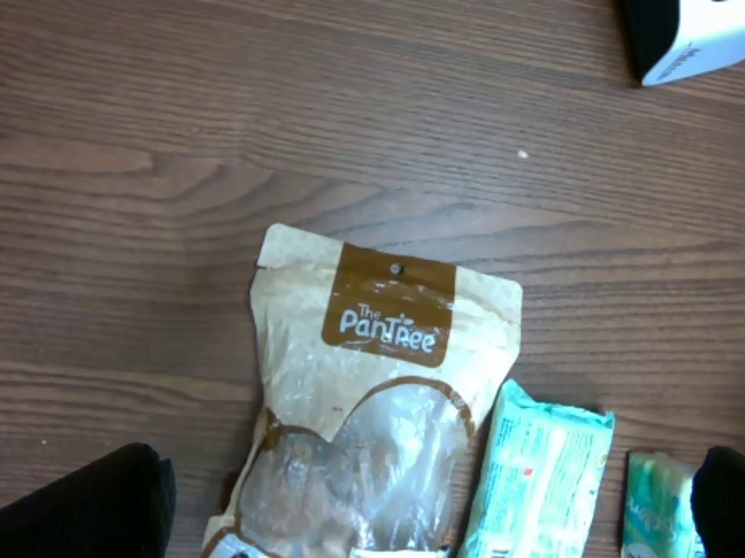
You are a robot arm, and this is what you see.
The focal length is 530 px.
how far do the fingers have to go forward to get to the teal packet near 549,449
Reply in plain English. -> The teal packet near 549,449 is 6.4 inches ahead.
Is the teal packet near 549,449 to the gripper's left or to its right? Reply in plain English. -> That's right.
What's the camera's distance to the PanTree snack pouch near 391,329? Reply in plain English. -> The PanTree snack pouch near 391,329 sits about 11.3 inches away.
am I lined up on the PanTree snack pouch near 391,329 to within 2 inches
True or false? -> False
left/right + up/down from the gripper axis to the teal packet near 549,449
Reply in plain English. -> In gripper coordinates, pointing the fingers straight at the teal packet near 549,449 calls for a shift of 3.1 inches to the right and 5.7 inches down.
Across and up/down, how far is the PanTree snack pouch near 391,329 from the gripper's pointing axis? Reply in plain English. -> The sideways and vertical offset from the gripper's axis to the PanTree snack pouch near 391,329 is 0.5 inches to the left and 2.9 inches down.
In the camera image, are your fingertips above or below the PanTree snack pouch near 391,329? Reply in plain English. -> In the camera image, the fingertips are below the PanTree snack pouch near 391,329.
